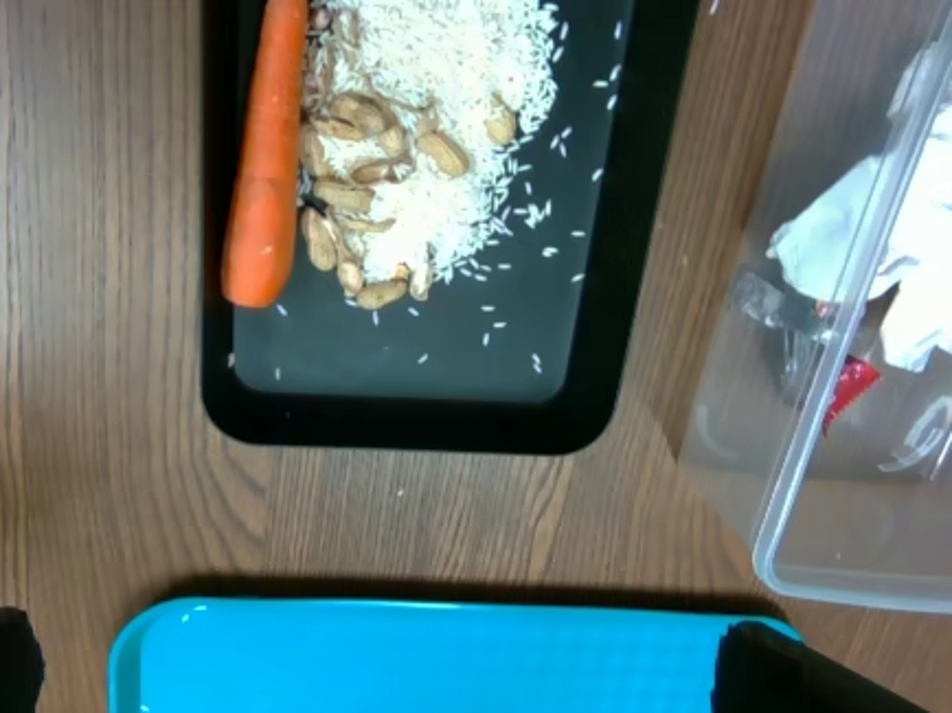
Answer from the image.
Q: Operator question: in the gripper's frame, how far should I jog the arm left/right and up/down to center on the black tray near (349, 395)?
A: Left by 0.016 m, down by 0.083 m
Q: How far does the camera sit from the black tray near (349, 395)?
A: 0.355 m
